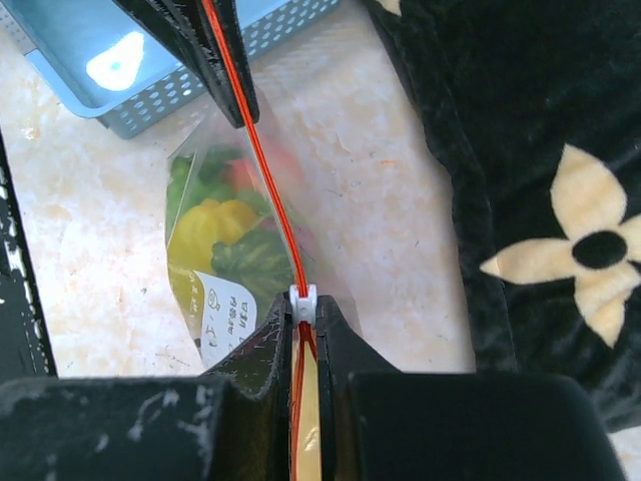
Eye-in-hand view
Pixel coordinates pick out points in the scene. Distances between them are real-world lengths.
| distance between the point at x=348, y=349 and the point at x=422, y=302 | 0.343 metres |
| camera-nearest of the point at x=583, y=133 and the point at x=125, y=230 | the point at x=583, y=133 |
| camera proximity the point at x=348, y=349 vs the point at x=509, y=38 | the point at x=348, y=349 |
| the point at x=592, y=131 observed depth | 0.274 metres |
